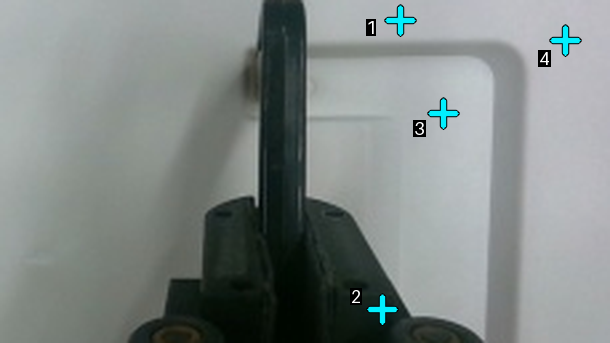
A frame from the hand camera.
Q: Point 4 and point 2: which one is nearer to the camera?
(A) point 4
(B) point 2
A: (B)
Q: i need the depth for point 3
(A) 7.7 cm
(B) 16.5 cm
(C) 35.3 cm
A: (B)
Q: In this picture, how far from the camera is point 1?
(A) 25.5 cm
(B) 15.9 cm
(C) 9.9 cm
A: (B)
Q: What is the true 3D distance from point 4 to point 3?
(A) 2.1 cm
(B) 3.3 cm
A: (B)
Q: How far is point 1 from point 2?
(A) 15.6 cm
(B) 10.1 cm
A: (B)
